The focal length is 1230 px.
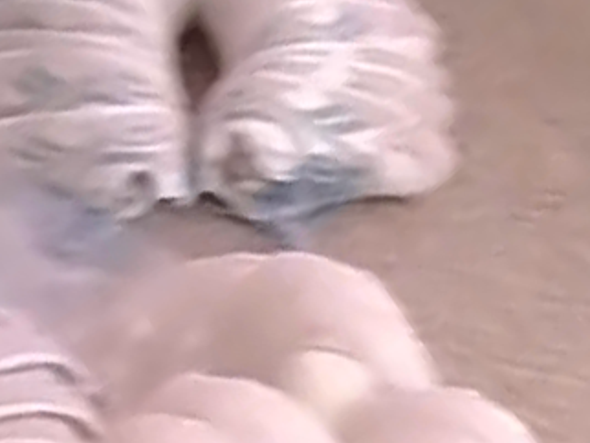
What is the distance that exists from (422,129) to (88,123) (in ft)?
1.00

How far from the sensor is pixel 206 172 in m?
1.12

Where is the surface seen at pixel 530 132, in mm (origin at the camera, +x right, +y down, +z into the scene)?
(240, -91, 1270)

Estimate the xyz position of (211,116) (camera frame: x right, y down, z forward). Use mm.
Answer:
(-75, -95, 1103)

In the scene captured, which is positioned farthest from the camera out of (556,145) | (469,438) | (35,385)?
(556,145)

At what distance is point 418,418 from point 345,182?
0.69 m

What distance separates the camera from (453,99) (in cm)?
125.6

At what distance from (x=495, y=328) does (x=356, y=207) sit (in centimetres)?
17.0

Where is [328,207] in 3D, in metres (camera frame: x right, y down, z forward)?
(0.031, -0.013, 1.136)

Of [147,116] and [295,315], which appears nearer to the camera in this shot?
[295,315]

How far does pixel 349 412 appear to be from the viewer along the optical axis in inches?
18.30

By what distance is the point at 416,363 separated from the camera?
0.49 m

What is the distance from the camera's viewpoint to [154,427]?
0.40 metres

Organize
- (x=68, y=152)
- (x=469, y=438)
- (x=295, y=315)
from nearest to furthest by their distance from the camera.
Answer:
(x=469, y=438)
(x=295, y=315)
(x=68, y=152)

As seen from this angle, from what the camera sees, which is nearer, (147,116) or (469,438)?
(469,438)

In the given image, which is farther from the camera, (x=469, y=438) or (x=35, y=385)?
(x=35, y=385)

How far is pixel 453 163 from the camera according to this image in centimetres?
117.8

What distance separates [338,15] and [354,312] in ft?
2.34

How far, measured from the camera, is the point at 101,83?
3.662 feet

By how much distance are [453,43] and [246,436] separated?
38.58 inches

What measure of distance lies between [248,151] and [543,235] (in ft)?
0.98

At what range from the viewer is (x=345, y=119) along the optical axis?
1108 millimetres

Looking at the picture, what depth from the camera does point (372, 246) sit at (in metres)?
1.12
